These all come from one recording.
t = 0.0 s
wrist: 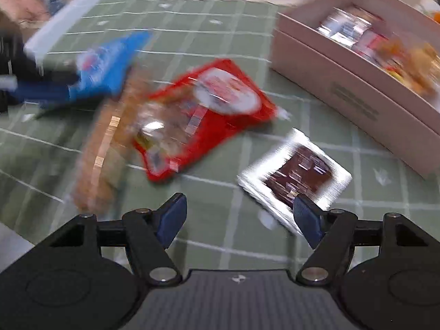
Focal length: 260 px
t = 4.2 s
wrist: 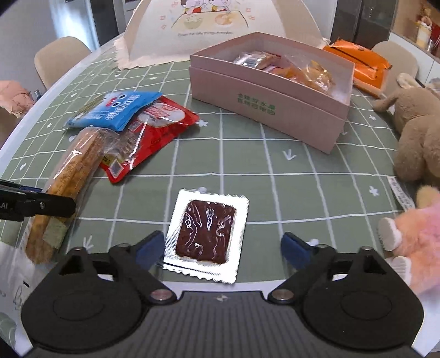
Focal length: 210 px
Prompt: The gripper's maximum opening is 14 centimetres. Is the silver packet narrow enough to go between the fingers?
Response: Yes.

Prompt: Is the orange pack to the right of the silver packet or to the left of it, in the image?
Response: right

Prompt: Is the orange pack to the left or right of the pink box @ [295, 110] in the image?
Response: right

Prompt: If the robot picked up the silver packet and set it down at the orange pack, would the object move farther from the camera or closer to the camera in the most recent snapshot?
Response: farther

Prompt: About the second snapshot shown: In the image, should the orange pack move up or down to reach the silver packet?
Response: down

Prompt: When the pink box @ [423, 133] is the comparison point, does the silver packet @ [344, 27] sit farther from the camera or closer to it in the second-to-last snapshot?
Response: farther

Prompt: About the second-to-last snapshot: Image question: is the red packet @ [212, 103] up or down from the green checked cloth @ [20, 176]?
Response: up

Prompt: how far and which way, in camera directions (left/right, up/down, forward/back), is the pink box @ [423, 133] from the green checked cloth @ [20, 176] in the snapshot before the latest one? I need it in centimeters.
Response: 37.7 right, then 4.4 up, then 2.0 back

